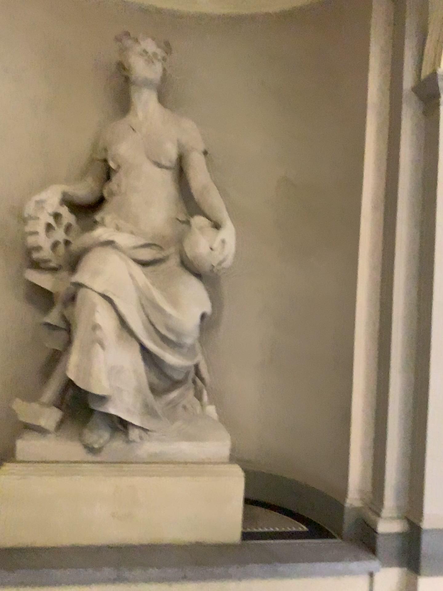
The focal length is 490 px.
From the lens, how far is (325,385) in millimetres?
3838

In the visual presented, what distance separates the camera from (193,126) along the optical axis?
394cm

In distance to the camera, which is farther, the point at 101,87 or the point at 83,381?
the point at 101,87

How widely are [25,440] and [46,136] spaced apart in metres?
2.43

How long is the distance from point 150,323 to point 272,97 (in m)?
2.42

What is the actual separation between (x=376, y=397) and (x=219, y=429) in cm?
114

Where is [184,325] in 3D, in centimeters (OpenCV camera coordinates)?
(-25, 21, 319)

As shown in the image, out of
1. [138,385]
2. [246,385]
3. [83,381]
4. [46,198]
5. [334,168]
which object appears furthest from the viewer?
[246,385]

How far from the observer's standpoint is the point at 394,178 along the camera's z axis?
11.4ft

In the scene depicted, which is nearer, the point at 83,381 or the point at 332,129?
the point at 83,381

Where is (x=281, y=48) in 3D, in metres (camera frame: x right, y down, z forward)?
(0.52, -2.17, 4.34)

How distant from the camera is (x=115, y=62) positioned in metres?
4.34

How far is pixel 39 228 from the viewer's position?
11.3 ft

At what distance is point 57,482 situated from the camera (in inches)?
121

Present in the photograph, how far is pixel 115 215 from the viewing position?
145 inches

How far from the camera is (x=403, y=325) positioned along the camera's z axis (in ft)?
11.1

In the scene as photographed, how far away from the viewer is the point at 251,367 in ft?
13.9

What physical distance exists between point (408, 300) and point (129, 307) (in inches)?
74.3

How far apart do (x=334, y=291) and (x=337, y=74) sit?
1769 mm

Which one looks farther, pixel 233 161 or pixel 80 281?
pixel 233 161

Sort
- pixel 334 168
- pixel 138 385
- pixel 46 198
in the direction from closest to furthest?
pixel 138 385
pixel 46 198
pixel 334 168

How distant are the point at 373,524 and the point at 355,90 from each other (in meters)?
3.21

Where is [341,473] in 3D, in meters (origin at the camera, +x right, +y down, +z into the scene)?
(0.88, 1.33, 3.65)
